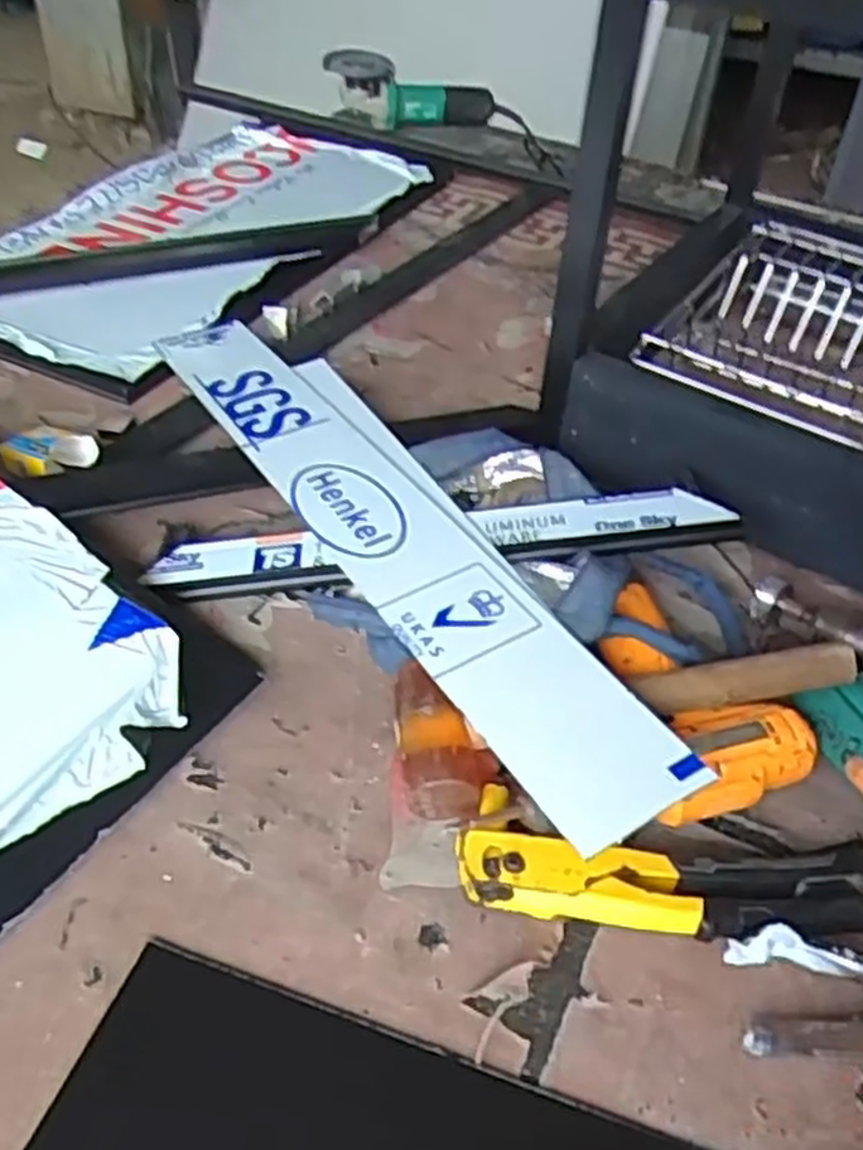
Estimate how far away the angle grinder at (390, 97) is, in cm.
146.3
